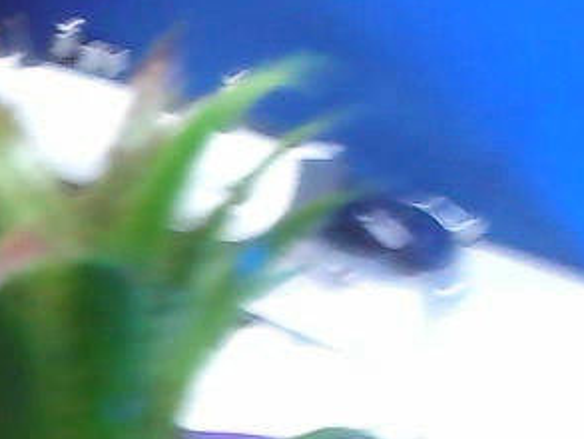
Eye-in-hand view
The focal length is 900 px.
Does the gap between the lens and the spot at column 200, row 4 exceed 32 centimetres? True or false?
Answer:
True
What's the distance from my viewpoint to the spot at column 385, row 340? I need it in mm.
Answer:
It's 381 millimetres away.
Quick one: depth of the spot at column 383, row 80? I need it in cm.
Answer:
Close to 47.1 centimetres.
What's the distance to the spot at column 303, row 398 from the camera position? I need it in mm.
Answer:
It's about 327 millimetres away.
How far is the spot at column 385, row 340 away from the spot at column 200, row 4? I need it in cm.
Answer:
21.2 centimetres or so.
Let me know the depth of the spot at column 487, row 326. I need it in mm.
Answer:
Estimated at 438 millimetres.
